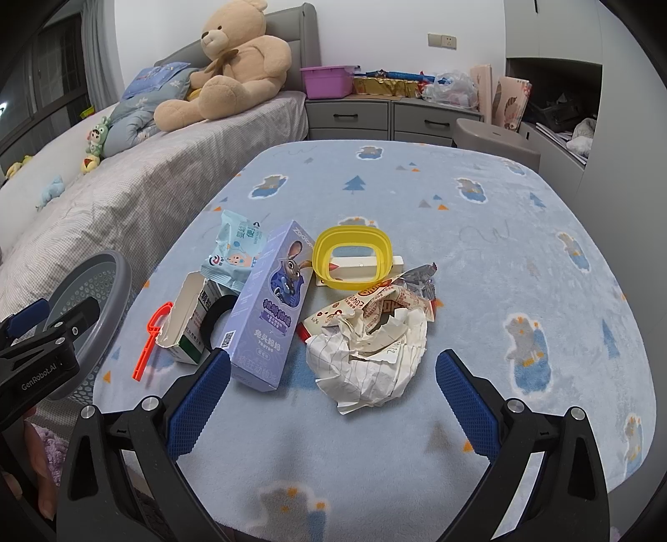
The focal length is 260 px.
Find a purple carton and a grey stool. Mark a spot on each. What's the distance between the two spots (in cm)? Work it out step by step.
Purple carton: pixel (262, 320), depth: about 17.7 cm
Grey stool: pixel (478, 136), depth: about 56.4 cm
Gap across the image: about 63.9 cm
Depth gap = 56.4 - 17.7 = 38.7 cm
Distance = sqrt(gap across the image^2 + depth gap^2) = sqrt(63.9^2 + 38.7^2) = 74.7 cm
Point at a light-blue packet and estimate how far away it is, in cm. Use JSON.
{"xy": [239, 243], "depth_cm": 24.5}
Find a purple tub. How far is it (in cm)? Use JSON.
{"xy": [325, 81], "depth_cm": 102.8}
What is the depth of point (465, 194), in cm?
36.2
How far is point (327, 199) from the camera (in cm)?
36.3
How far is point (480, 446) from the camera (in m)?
0.062
